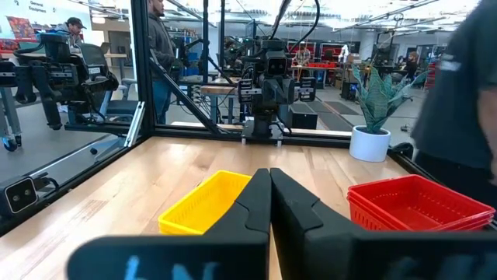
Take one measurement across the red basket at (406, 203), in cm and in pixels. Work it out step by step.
Actual size ≈ 17.6 cm
Opposite edges: (350, 203), (479, 203)
Size in the image = 479 − 350 = 129 px
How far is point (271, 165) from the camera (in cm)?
61.7
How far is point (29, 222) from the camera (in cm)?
38.1
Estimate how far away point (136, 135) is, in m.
0.738
